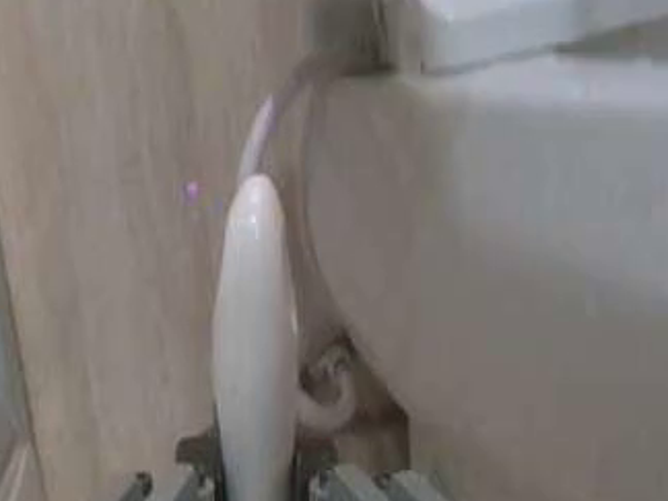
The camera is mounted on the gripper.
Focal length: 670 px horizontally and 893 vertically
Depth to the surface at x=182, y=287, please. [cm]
64.5 cm

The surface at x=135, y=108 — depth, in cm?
62.3 cm

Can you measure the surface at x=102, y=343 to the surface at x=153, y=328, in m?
0.053 m

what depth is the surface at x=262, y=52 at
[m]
0.638 m

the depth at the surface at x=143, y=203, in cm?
63.3 cm

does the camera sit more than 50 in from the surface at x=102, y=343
no

